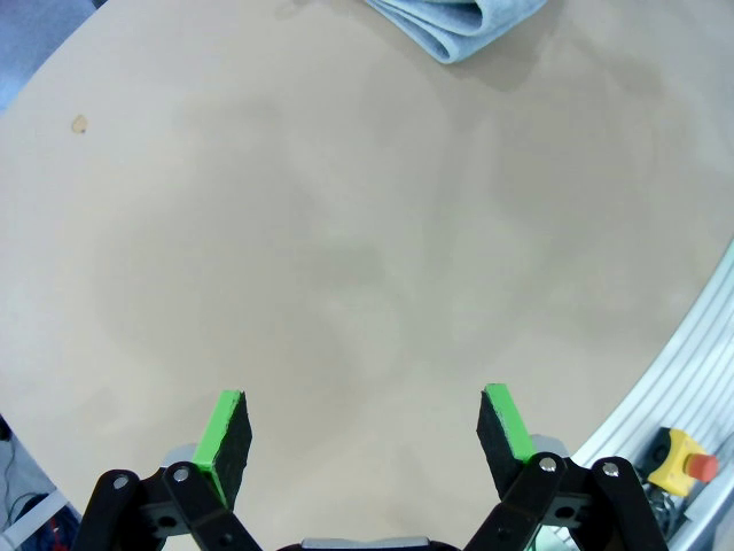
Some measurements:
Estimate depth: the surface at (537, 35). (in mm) 303
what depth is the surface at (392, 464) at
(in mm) 298
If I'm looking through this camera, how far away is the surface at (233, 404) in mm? 128
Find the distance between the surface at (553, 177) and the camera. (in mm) 304
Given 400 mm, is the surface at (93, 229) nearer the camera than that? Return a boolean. True
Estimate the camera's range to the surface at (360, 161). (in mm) 294
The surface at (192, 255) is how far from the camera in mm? 287
